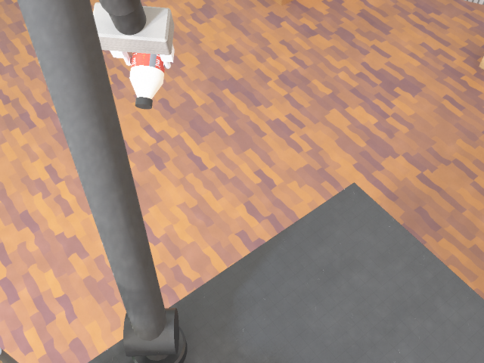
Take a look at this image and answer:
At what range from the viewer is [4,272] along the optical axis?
6.438ft

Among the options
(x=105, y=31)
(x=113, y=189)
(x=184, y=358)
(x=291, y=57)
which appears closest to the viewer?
(x=113, y=189)

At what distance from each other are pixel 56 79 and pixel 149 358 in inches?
22.09

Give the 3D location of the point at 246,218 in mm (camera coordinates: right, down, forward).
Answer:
(18, 155, 2101)

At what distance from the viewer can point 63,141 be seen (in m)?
2.369

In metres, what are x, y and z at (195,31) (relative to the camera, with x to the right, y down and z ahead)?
(-0.267, -0.861, 2.855)

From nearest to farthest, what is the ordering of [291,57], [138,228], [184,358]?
[138,228] < [184,358] < [291,57]

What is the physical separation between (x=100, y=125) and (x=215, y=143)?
186.9cm

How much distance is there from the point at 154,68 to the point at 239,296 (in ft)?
1.484

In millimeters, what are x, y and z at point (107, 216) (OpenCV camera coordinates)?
(-155, 40, 572)

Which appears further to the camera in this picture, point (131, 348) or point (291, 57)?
point (291, 57)

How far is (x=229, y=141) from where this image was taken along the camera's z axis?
2.355m

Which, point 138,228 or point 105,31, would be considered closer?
point 138,228

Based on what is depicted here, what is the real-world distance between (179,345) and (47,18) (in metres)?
0.627

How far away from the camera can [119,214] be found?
57.3 centimetres

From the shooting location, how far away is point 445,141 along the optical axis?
2.341 meters

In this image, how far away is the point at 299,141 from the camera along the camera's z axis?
235.0 cm

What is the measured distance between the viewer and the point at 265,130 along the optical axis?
239.5 cm

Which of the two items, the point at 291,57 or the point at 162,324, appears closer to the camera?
the point at 162,324

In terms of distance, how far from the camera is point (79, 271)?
1.961 metres

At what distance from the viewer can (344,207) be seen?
1075 mm

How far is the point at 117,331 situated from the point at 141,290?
124.0cm

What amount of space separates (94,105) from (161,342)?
0.453 metres
